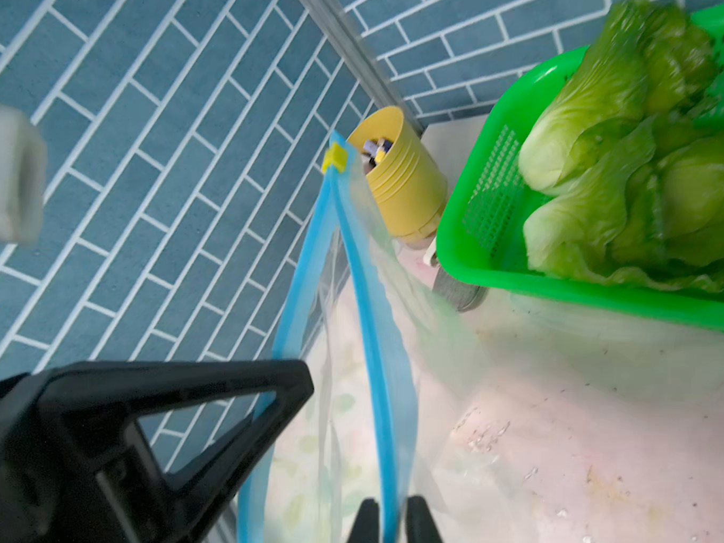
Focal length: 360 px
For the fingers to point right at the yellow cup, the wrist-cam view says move up.
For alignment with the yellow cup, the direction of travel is right.
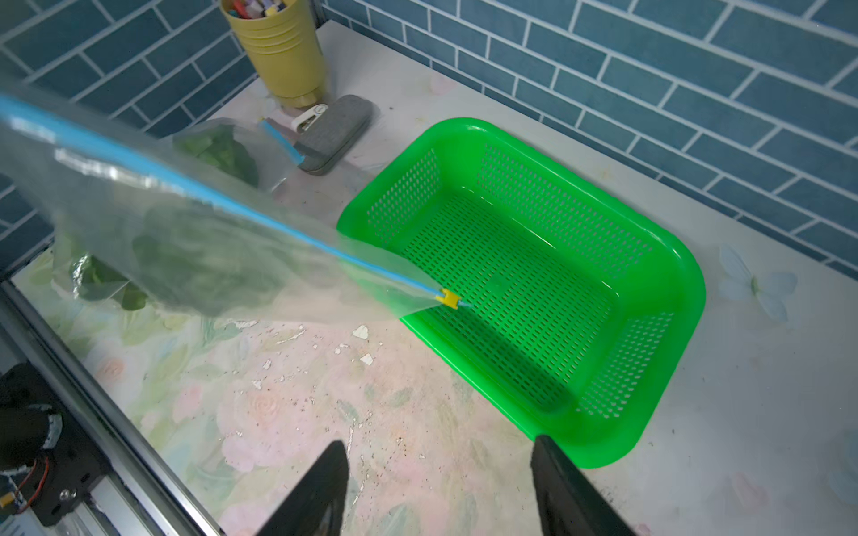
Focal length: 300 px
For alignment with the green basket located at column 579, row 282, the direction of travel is right.
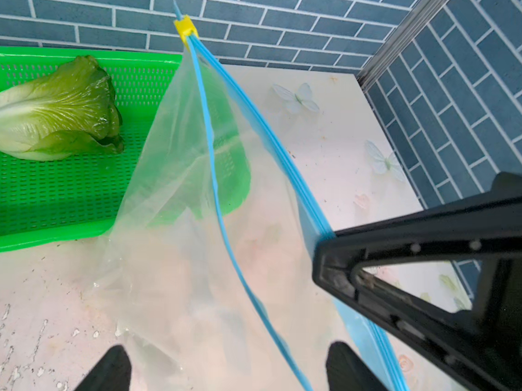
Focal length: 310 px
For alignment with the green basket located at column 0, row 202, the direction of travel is left.
